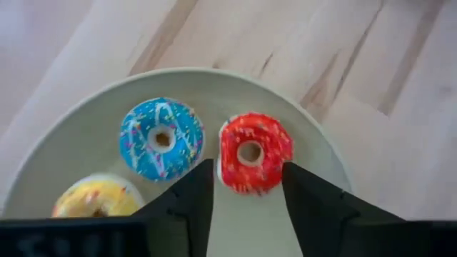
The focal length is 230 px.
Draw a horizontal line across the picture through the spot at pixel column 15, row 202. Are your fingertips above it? Yep.
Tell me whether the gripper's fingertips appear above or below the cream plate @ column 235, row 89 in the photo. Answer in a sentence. The gripper's fingertips appear below the cream plate @ column 235, row 89 in the photo.
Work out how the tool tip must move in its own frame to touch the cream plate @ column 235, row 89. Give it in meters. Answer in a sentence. Move the gripper 0.01 meters to the left, 0.03 meters up and 0.05 meters forward.
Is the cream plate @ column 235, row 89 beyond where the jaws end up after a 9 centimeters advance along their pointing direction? nope
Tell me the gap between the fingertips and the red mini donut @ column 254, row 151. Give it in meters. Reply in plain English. Straight-line range from the fingertips to the red mini donut @ column 254, row 151: 0.04 meters.
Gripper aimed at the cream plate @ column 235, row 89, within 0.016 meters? nope
